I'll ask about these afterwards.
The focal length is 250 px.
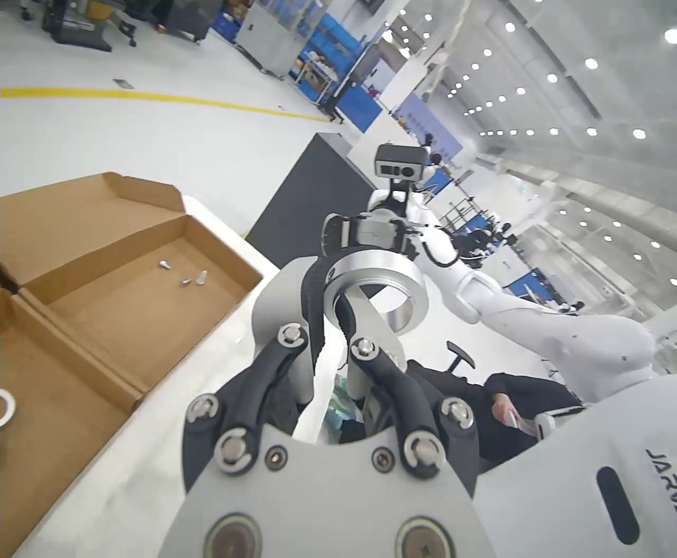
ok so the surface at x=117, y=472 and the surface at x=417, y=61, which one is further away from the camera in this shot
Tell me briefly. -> The surface at x=417, y=61, it's more distant.
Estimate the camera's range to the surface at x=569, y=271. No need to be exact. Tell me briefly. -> 5.6 meters, roughly.
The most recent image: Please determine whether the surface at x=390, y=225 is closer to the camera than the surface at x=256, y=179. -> Yes.
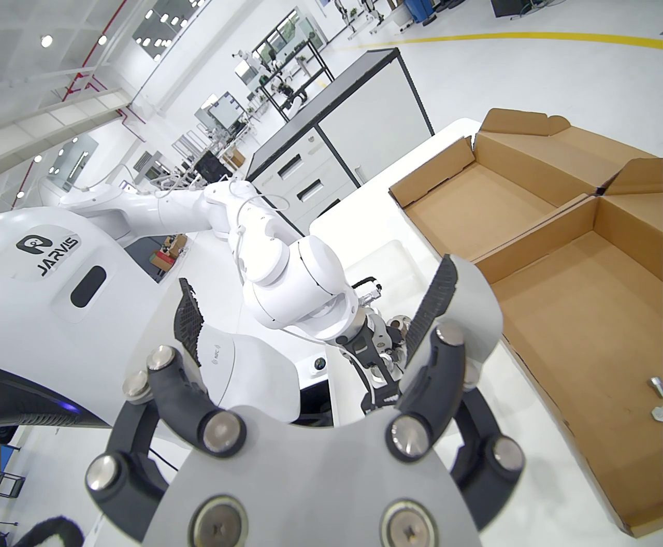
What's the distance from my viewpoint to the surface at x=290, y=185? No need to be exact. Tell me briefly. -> Its depth is about 1.1 meters.
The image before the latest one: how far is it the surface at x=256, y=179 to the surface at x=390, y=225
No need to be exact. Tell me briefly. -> They're about 2.5 meters apart.
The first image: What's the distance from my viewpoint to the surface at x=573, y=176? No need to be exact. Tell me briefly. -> Its depth is about 5.6 meters.
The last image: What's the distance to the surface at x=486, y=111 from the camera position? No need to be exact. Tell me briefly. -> About 1.8 meters.
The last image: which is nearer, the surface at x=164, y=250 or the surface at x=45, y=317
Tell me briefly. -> The surface at x=45, y=317 is closer.
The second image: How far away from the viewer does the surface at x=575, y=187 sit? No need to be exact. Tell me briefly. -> Close to 0.3 meters.
